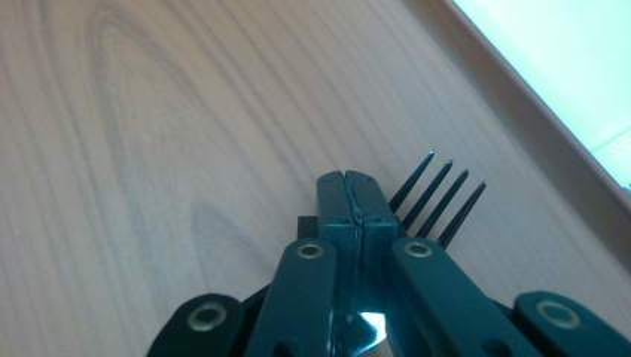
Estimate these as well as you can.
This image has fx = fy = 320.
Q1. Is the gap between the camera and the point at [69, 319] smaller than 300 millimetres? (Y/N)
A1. Y

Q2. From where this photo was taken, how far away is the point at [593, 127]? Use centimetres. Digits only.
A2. 11.9

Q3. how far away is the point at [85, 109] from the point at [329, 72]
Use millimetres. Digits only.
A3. 103

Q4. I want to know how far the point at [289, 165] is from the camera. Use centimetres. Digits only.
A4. 12.3

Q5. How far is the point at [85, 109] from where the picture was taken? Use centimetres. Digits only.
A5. 13.5

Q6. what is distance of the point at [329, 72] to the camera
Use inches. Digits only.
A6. 5.2

